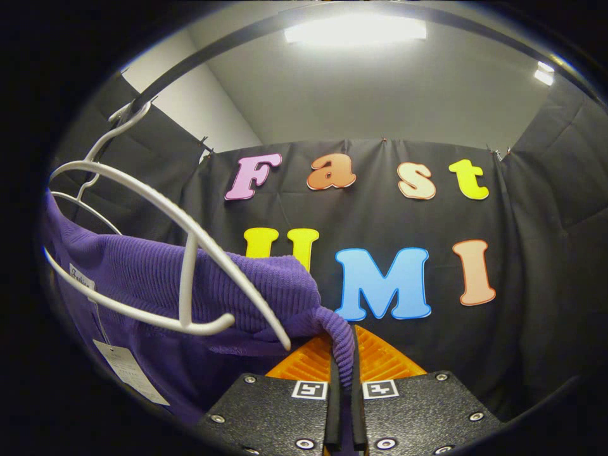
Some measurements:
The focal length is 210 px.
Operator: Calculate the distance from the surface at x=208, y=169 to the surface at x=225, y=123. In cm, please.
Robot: 143.6 cm
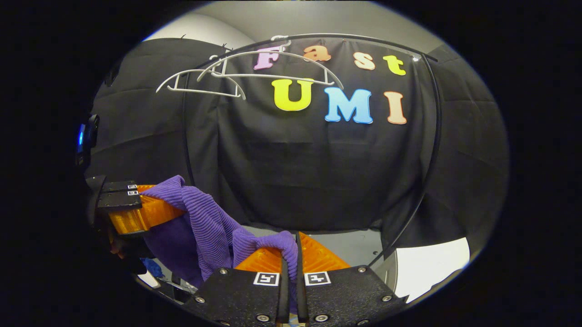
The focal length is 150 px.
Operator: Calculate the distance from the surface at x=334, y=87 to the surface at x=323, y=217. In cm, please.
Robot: 121.3 cm
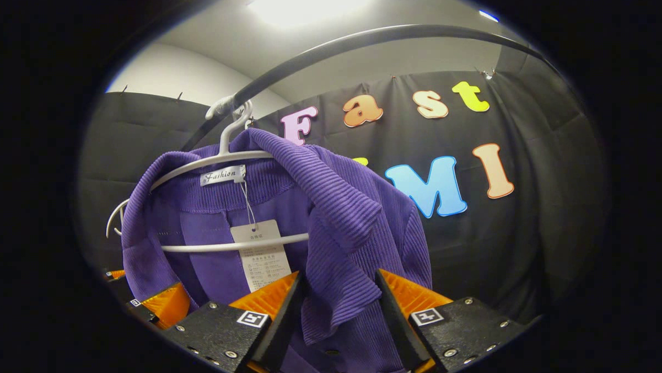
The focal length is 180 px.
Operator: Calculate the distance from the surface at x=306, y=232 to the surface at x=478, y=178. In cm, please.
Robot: 85.3 cm
